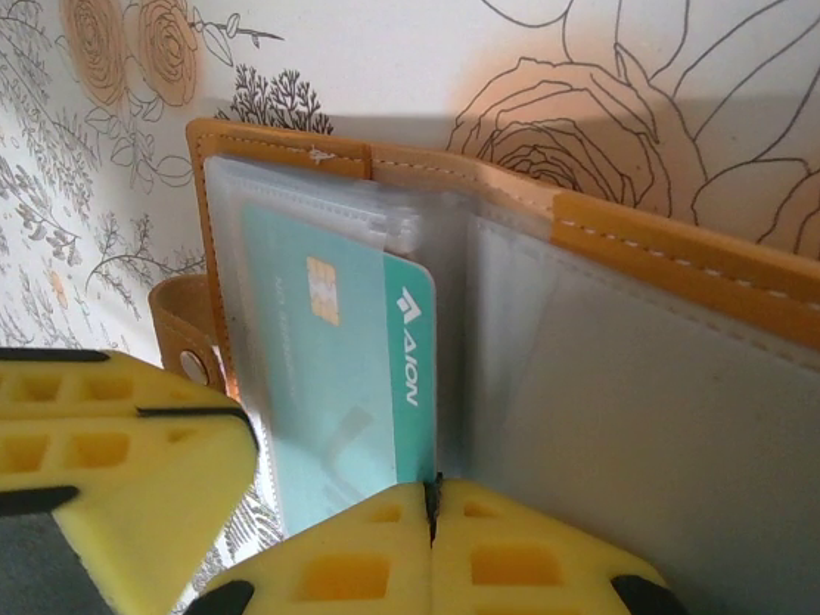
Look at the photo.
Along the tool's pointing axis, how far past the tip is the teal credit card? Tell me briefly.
About 1.1 cm.
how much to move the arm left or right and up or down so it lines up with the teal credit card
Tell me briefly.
Shift it 1.3 cm left and 3.1 cm up.
